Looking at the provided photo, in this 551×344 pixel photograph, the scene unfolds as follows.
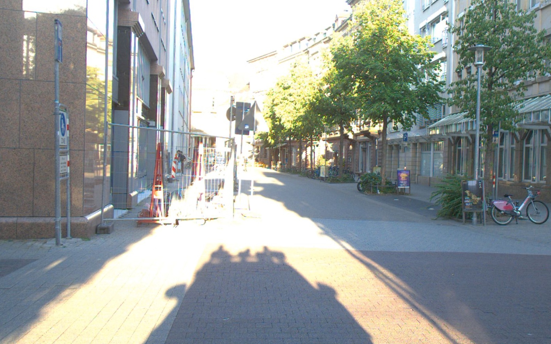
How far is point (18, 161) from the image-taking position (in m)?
10.6

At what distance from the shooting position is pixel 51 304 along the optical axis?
652 cm

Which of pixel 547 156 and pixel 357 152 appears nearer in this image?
pixel 547 156

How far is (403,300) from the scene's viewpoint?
6.89 metres

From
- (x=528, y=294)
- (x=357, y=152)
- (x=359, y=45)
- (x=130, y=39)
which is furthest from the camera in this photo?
(x=357, y=152)

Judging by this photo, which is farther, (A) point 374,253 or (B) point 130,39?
(B) point 130,39

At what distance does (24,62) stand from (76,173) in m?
2.06

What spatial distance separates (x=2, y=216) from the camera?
10.6 m

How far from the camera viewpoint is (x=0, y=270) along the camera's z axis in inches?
322

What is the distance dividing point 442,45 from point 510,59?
2145cm

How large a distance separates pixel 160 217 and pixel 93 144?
2.87 meters

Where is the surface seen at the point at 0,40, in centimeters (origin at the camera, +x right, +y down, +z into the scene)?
(-479, -219, 1049)

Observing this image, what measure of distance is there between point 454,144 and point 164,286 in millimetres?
30667

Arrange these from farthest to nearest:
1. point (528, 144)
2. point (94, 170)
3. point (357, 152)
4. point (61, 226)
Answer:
point (357, 152) → point (528, 144) → point (94, 170) → point (61, 226)

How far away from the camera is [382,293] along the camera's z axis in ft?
23.9

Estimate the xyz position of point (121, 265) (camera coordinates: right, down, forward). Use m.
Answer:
(-2.19, 1.27, 8.52)

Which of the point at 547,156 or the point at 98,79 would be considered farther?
the point at 547,156

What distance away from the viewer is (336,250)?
10.8 m

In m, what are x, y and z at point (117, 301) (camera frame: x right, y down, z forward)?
(-1.74, 1.36, 6.60)

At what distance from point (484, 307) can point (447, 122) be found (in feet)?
91.2

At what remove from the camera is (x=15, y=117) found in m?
10.5

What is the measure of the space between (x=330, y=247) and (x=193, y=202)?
416 cm

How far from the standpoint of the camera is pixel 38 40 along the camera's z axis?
10.6 m
